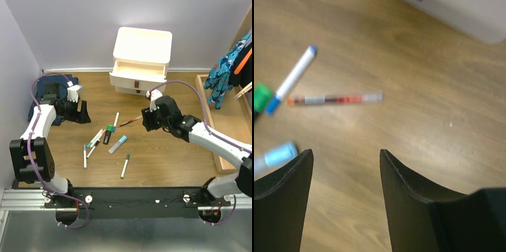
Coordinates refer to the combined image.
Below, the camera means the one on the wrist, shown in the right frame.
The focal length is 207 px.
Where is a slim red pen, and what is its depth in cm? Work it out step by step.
Location: (334, 99)
Edge pixels: (287, 102), (382, 97)
Size in pixels = √((382 - 287)² + (102 - 97)²) = 95 px
Physical size ≈ 14.3 cm
Distance = focal length × physical size / size in pixels = 207 × 14.3 / 95 = 31.2 cm
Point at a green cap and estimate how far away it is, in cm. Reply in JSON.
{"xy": [260, 96], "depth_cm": 30.5}
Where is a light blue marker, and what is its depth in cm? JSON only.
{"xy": [260, 163], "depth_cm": 30.1}
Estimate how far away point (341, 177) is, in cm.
30.4
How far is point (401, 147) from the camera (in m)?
0.299
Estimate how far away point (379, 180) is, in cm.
29.9
